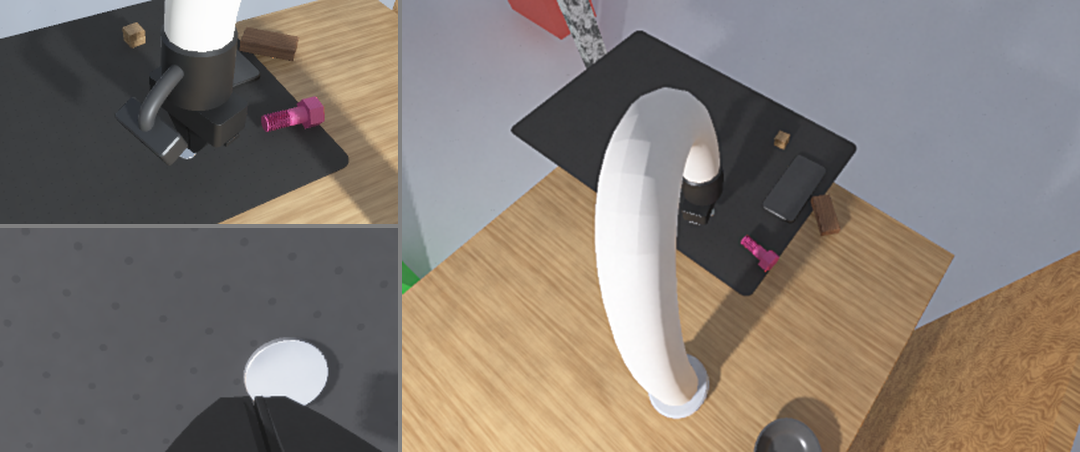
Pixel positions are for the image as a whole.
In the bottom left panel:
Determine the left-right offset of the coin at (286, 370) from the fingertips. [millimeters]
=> 12 millimeters right
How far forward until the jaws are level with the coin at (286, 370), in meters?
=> Roughly 0.019 meters
